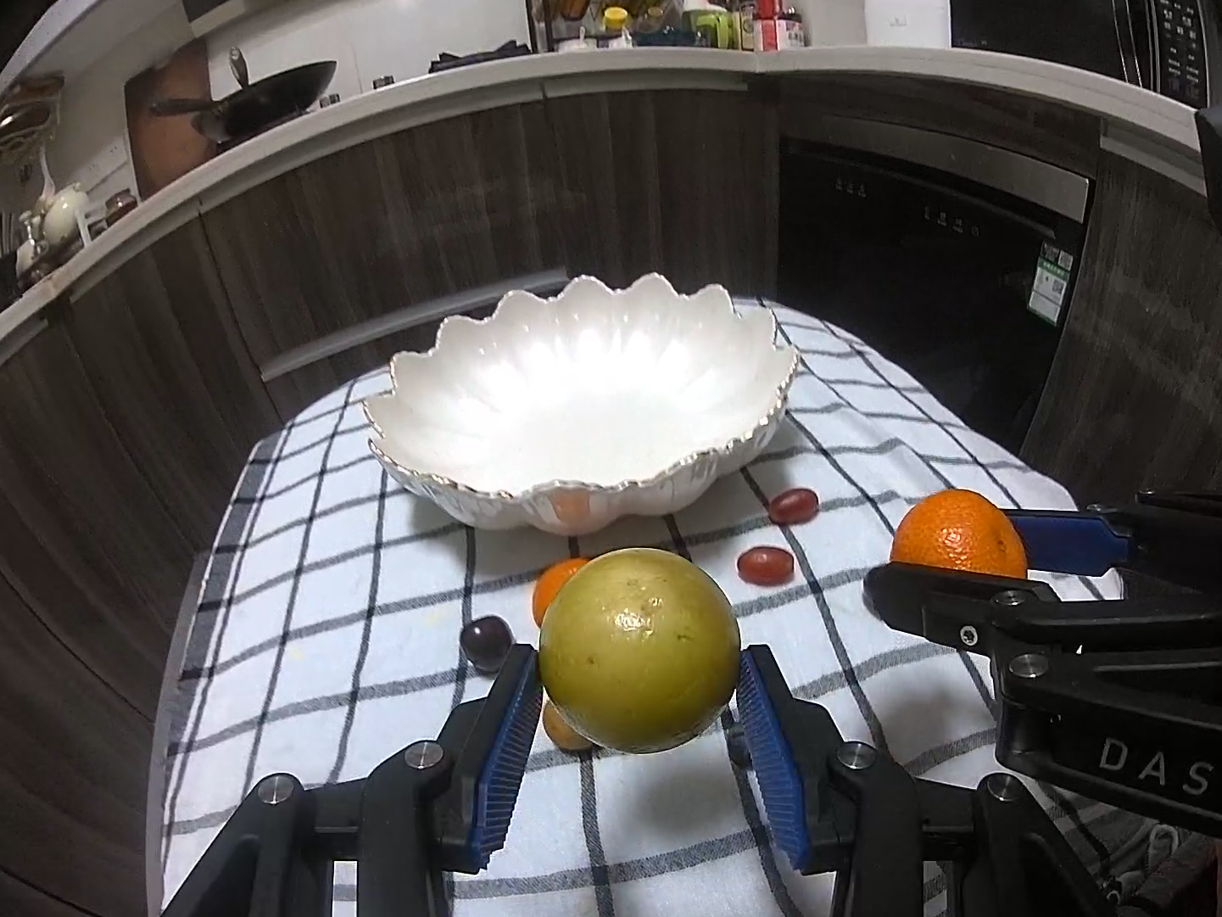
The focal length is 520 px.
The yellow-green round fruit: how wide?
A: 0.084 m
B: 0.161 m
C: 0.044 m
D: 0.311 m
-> C
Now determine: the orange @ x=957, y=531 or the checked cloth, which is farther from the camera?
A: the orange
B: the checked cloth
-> B
